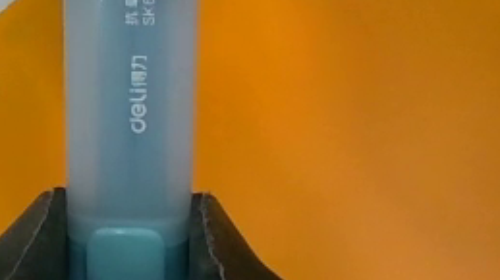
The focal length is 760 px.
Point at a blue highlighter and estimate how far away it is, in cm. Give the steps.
Position in the image: (132, 60)
Endpoints: (66, 171), (192, 171)
Size in pixels = 192 − 66 = 126 px
True size ≈ 2.2 cm
Distance from the camera = focal length × true size / size in pixels = 760 × 2.2 / 126 = 13.3 cm
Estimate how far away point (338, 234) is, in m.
0.264
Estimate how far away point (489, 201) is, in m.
0.256
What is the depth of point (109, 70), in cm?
13.2
